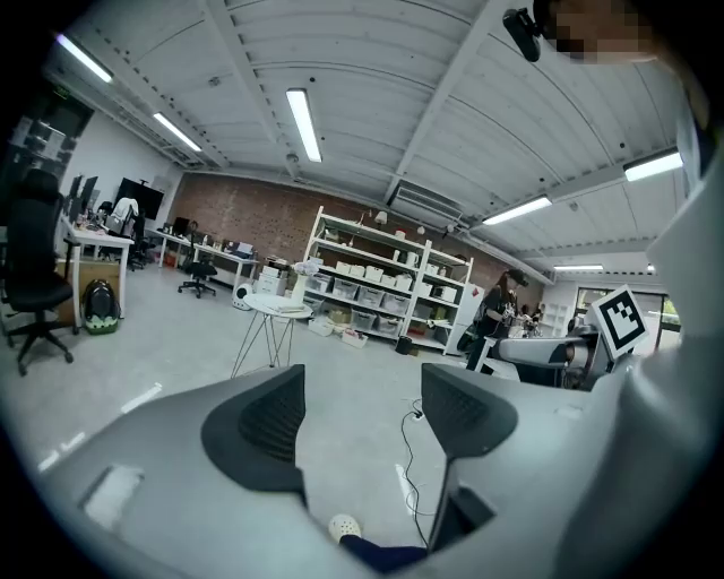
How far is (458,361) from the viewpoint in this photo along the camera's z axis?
290.8 centimetres

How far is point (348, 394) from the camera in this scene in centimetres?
135.9

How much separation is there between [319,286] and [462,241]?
3.328 metres

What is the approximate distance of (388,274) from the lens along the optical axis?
3.449m

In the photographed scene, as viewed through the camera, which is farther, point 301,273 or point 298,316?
point 301,273

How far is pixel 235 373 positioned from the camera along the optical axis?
106.8cm

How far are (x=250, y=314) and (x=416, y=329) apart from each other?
313.5 centimetres

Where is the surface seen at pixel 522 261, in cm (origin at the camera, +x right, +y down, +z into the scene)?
(395.9, -56.9, 343.3)

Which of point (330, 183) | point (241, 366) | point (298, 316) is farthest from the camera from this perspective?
point (330, 183)

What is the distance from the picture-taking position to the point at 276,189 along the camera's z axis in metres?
3.216

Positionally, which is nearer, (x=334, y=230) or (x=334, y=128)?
(x=334, y=128)

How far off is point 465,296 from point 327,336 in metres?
2.669

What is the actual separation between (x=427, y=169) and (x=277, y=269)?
2956 mm

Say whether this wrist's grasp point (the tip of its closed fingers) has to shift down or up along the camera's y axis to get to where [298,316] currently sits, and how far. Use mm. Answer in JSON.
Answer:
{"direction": "down", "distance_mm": 147}

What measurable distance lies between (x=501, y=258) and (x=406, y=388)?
12.924 feet

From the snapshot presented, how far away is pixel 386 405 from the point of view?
51.80 inches

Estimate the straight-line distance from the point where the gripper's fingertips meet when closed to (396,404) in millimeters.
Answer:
1643

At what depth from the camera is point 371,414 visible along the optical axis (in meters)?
1.165

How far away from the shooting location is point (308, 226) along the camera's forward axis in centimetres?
331.2

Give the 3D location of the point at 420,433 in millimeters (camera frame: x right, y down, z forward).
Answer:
(411, 1133, 1018)

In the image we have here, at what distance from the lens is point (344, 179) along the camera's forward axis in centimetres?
318.2

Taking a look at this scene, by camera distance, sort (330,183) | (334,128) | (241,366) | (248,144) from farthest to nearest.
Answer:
(330,183), (248,144), (334,128), (241,366)

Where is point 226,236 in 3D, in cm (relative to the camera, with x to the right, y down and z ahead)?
(-309.2, -105.6, 312.7)

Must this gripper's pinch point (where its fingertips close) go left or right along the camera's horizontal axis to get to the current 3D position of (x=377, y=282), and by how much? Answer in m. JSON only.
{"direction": "right", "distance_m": 0.184}

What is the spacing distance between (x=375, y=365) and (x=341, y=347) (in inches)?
21.57

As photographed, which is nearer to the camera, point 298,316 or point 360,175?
point 298,316

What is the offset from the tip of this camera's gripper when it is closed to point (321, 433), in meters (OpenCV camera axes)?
(-0.286, 0.895, 0.752)
